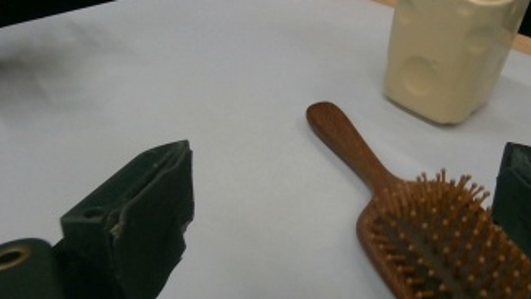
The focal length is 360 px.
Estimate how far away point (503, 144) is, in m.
0.293
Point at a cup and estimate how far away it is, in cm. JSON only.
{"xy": [462, 0], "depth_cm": 23.9}
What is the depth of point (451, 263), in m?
0.180
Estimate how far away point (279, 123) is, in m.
0.312
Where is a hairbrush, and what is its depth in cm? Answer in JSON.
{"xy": [454, 268], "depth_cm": 17.5}
